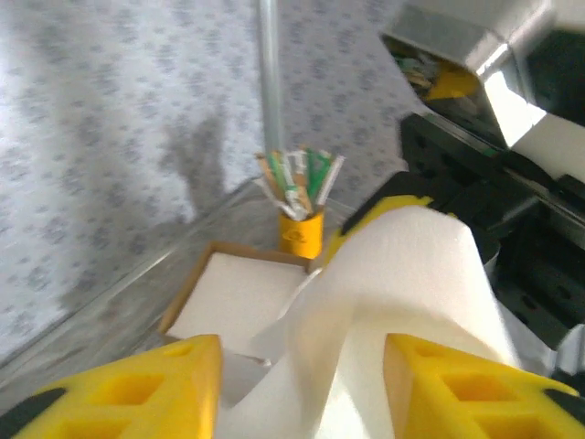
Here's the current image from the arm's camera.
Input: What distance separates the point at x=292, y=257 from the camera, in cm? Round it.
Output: About 70 centimetres.
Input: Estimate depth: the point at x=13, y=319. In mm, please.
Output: I'd say 585 millimetres.
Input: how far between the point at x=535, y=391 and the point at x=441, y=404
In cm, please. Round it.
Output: That's roughly 2 centimetres.
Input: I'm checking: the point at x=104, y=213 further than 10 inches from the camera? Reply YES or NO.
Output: YES
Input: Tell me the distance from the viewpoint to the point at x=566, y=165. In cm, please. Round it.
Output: Close to 13 centimetres.
